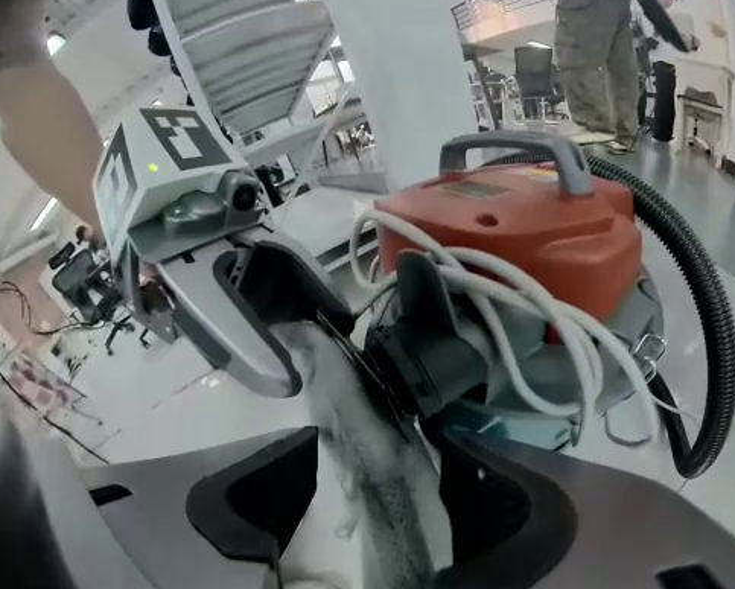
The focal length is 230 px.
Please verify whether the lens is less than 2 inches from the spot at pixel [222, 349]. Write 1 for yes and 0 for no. 0
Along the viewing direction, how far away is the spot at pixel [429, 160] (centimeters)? 57 centimeters
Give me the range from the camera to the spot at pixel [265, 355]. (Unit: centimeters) 11 centimeters
